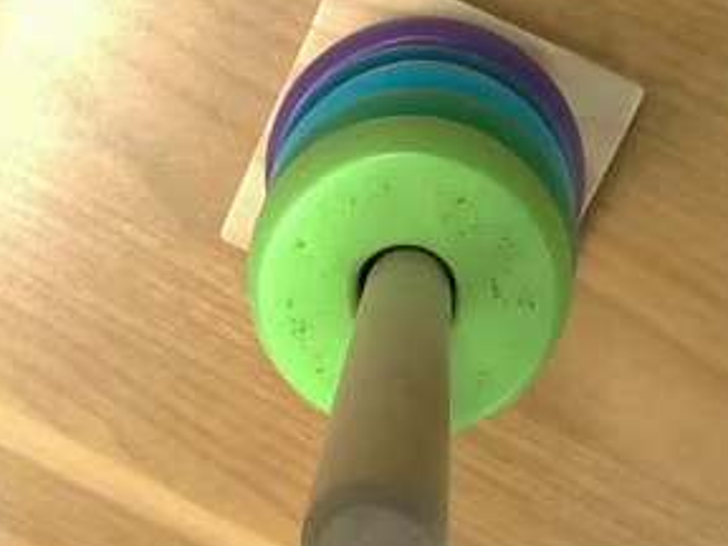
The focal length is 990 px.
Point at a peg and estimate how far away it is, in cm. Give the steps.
Position in the image: (390, 415)
Opposite edges: (330, 414), (450, 444)
Span in pixels = √((450 − 330)² + (444 − 414)²) = 124 px
Real span ≈ 1.4 cm
Distance from the camera = focal length × real span / span in pixels = 990 × 1.4 / 124 = 11.2 cm
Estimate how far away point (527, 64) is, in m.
0.226
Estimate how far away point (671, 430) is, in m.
0.285
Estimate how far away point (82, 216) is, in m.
0.282
